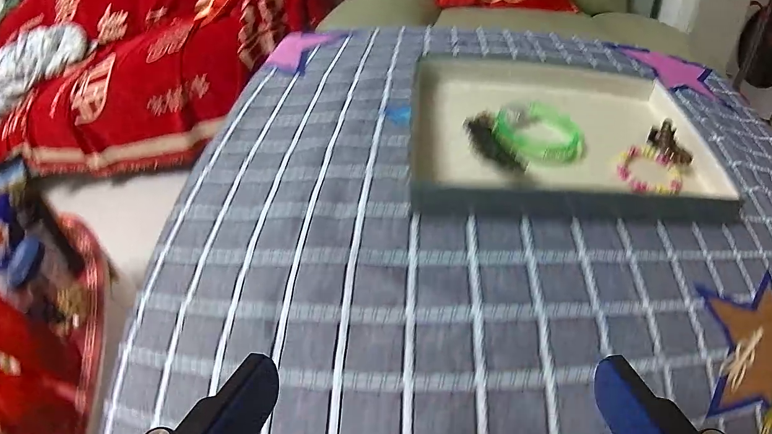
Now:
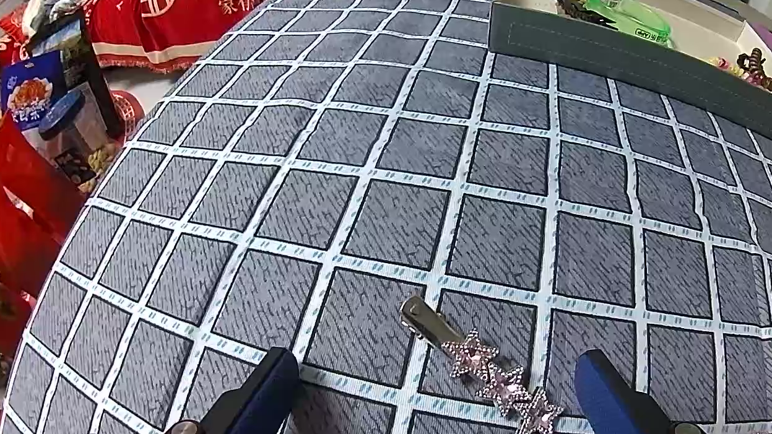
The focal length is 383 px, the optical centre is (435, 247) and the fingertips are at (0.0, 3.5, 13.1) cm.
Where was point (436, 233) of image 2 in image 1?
[399, 424]
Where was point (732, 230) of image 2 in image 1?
[635, 353]
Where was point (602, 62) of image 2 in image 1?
[514, 210]
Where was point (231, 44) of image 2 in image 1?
[183, 228]
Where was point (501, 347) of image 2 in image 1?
out of view
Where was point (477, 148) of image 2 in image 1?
[416, 343]
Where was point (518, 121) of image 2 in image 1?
[445, 302]
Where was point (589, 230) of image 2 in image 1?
[511, 396]
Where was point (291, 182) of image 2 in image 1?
[282, 395]
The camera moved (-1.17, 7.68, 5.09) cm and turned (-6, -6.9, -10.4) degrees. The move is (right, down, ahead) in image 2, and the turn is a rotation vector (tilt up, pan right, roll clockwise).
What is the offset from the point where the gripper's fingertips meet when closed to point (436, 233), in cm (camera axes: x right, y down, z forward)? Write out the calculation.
Same point in image 1: (399, 424)
Lens distortion: too large to triangulate
Depth by eye: about 14.6 cm
Right of the camera = (x - centre x) * depth / focal length = (436 - 435) * 14.6 / 383 = 0.0 cm
Down from the camera = (y - centre y) * depth / focal length = (233 - 247) * 14.6 / 383 = -0.5 cm
Offset = (right, down, depth) - fingertips = (0.0, -0.5, 14.6) - (0.0, 3.5, 13.1) = (0.0, -4.0, 1.5) cm
Between the fingers? no
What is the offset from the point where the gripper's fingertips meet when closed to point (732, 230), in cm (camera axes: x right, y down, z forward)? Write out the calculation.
Same point in image 1: (635, 353)
Lens distortion: too large to triangulate
Depth by eye: about 15.2 cm
Right of the camera: about 15.1 cm
Down from the camera: about -0.9 cm
Offset = (right, down, depth) - fingertips = (15.1, -0.9, 15.2) - (0.0, 3.5, 13.1) = (15.1, -4.4, 2.1) cm
Between the fingers? no
